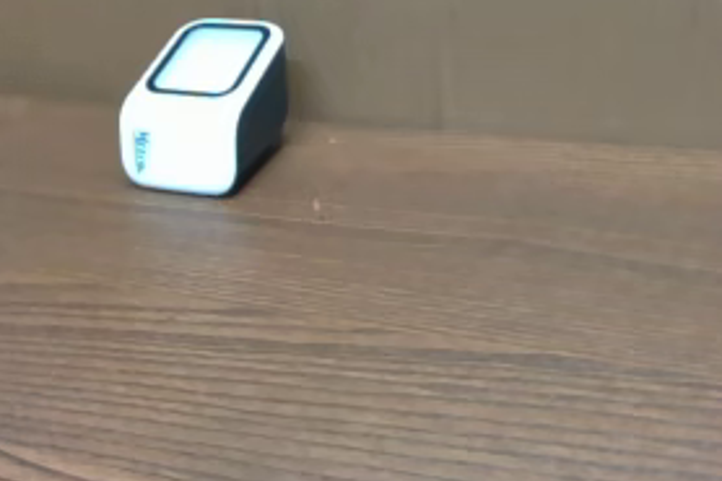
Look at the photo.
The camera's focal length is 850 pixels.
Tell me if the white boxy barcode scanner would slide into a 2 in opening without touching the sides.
no
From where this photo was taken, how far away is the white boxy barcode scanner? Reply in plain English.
From where the picture was taken, the white boxy barcode scanner is about 22 in away.
